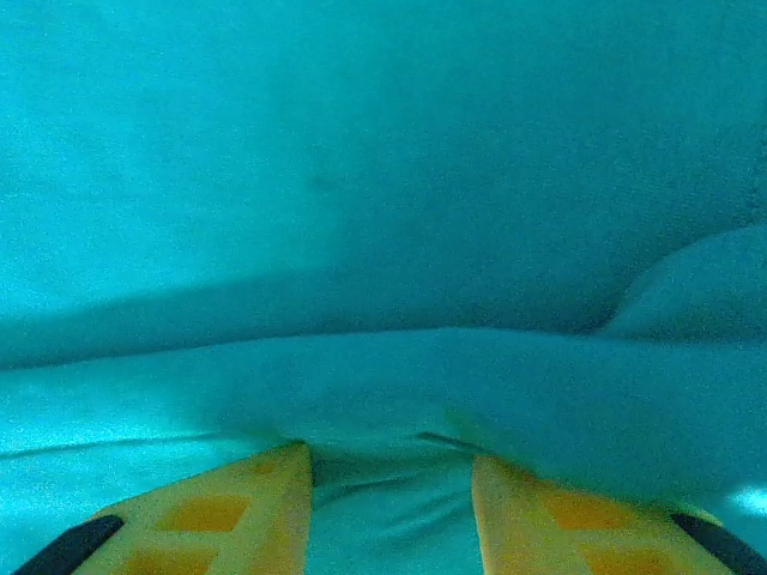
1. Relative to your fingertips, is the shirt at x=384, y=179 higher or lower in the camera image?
higher
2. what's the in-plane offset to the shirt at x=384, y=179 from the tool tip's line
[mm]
2 mm to the left, 53 mm up
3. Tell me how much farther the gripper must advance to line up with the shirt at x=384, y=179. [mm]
17 mm
